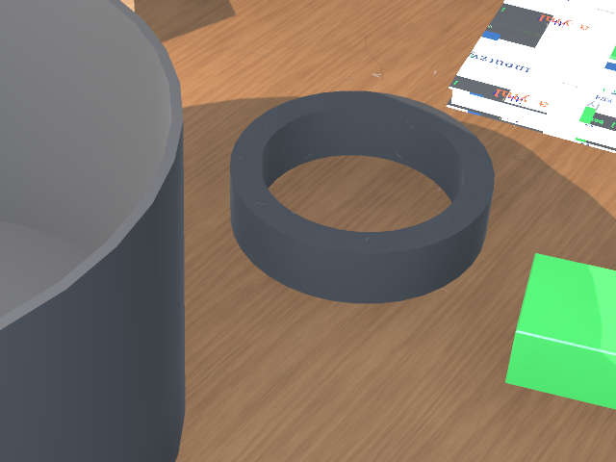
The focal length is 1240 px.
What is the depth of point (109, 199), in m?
0.422
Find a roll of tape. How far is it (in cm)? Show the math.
Pixel: (354, 254)
Edges: (230, 197), (492, 197)
Size in pixels = 492 - 230 = 262 px
True size ≈ 9.5 cm
Depth = focal length * true size / size in pixels = 1240 * 9.5 / 262 = 45.0 cm
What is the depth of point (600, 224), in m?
0.477
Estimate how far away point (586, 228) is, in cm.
47.5
